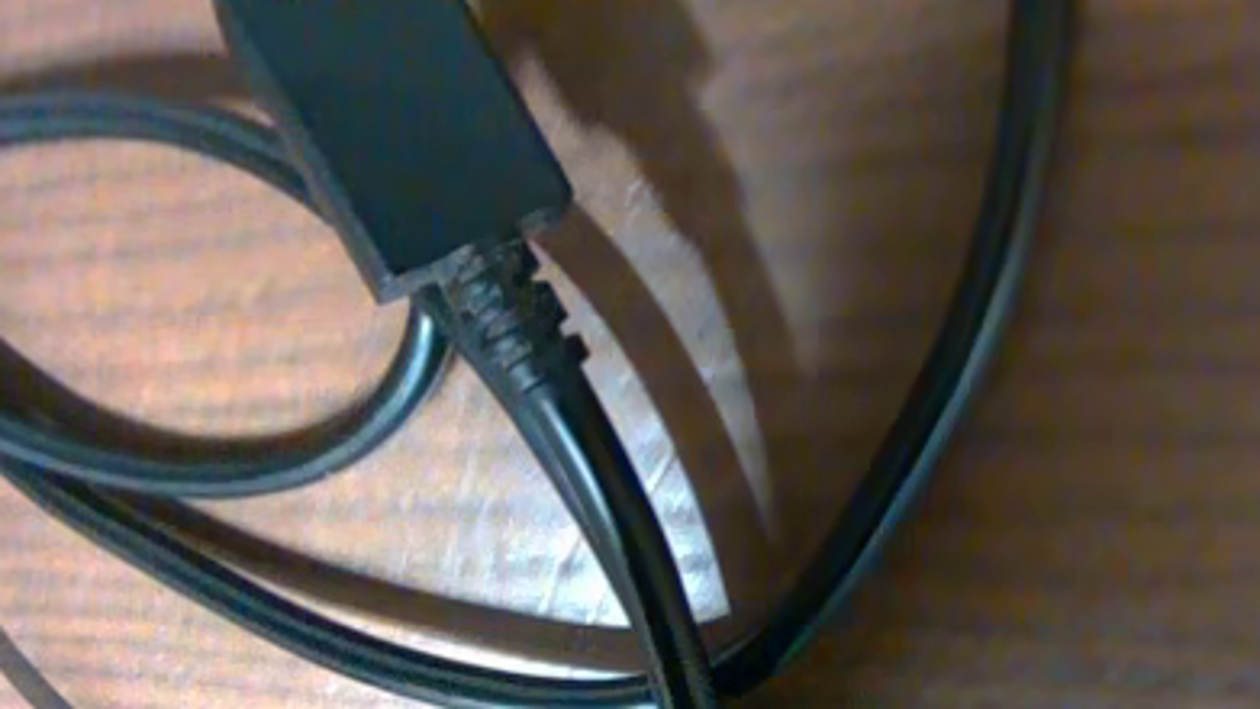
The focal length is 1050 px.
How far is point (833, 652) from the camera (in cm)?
9.2
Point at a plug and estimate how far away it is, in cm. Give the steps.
Position in the image: (388, 98)
Edge pixels: (273, 116), (466, 6)
Size in pixels = sqrt((466 - 273)**2 + (116 - 6)**2) = 222 px
Physical size ~ 1.5 cm
Distance from the camera = focal length * physical size / size in pixels = 1050 * 1.5 / 222 = 7.1 cm
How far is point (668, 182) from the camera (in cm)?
8.6
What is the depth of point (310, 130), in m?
0.069
